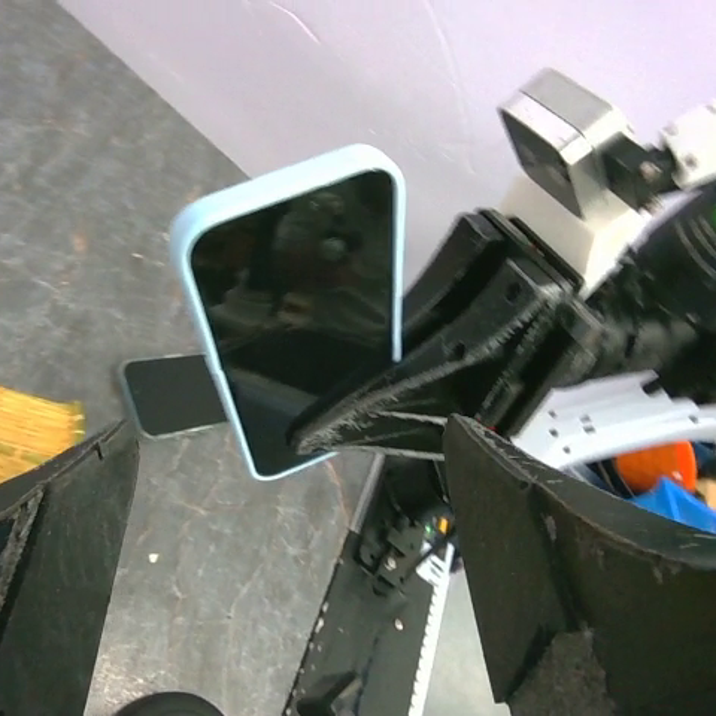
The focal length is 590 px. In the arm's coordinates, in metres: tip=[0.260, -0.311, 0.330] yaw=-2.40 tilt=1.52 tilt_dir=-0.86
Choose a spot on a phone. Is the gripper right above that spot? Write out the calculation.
Phone: at (287, 257)
Spot straight below the gripper: (24, 640)
Gap right in the picture ≈ -0.002 m
Gap up in the picture ≈ 0.063 m
Picture right, in the arm's axes = (cos(yaw), sin(yaw)) = (cos(-2.40), sin(-2.40)) = (-0.737, -0.675)
Picture up, in the arm's axes = (-sin(yaw), cos(yaw)) = (0.675, -0.737)
Move = gap right × picture right + gap up × picture up = -0.002 × (-0.737, -0.675) + 0.063 × (0.675, -0.737) = (0.044, -0.045) m
New position = tip + move = (0.260, -0.311) + (0.044, -0.045) = (0.304, -0.356) m
Length of the move = √(0.044² + (-0.045)²) = 0.063 m
Lined up (within 0.02 m)? 0.063 ≥ 0.02, so no
